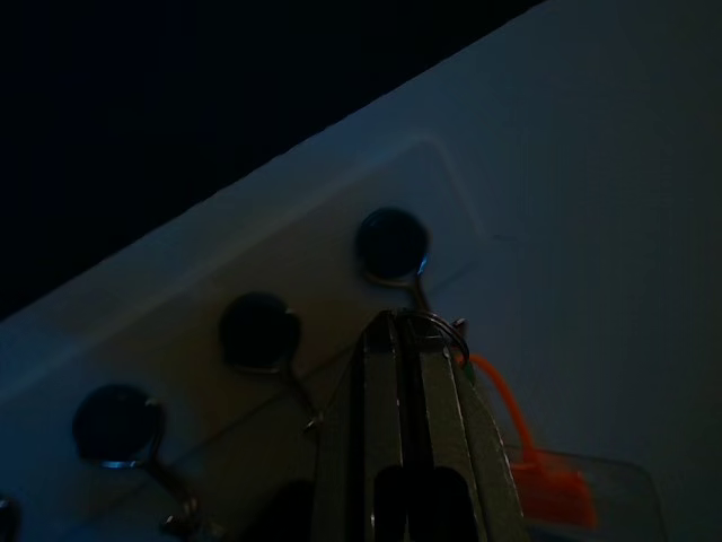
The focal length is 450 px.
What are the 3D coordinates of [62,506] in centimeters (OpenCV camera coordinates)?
(-7.3, 5.6, 11.0)

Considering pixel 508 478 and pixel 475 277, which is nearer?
pixel 508 478

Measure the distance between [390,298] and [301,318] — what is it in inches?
0.95

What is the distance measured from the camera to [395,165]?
121 mm

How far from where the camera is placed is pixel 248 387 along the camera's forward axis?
0.116m

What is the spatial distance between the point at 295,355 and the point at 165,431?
1.44 inches

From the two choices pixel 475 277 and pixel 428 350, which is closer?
pixel 428 350

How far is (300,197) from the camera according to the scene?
11.7 centimetres

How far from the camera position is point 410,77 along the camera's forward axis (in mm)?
123

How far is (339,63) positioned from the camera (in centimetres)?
12.0

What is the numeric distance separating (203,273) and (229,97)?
4.5 centimetres

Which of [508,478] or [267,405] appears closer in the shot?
[508,478]

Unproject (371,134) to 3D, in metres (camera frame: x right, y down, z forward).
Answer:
(0.002, -0.037, 0.120)

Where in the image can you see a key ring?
[447,328]

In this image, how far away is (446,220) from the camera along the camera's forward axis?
0.125 meters

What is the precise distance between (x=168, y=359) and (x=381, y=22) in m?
0.103

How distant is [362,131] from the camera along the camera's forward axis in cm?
12.0

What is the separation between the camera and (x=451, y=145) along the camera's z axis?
0.125 meters
